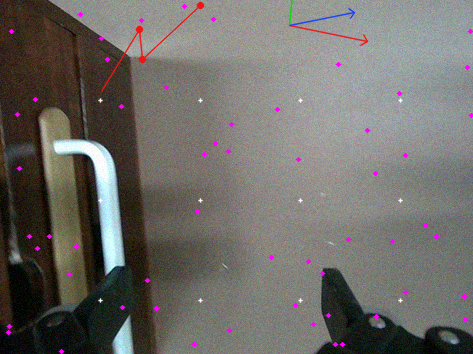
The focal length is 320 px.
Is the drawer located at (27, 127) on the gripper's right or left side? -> left
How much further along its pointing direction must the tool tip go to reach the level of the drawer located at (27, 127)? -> 1.9 cm
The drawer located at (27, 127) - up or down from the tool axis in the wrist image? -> up
